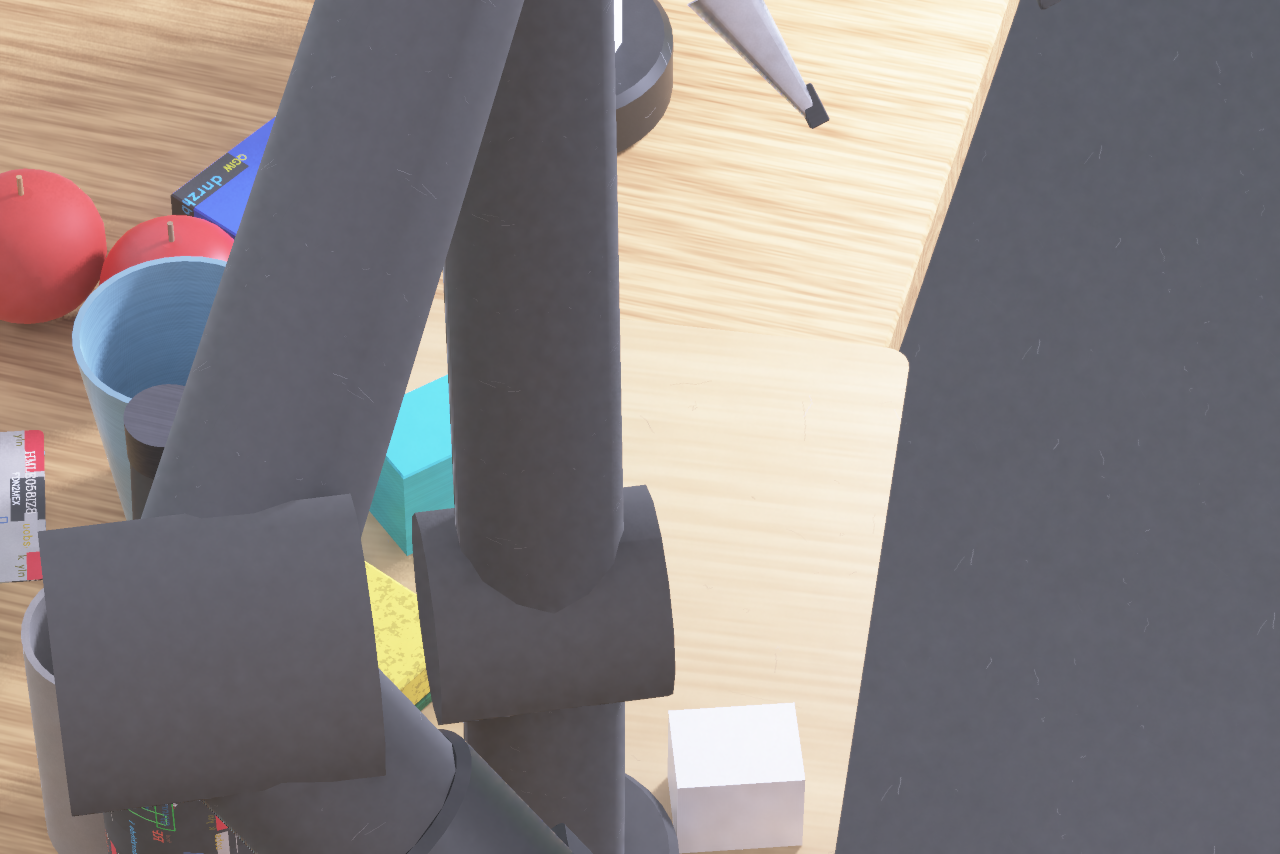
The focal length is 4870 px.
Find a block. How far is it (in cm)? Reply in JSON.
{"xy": [736, 777], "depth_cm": 190.4}
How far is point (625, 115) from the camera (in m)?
2.19
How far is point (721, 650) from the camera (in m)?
2.00
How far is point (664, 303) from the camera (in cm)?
214.2
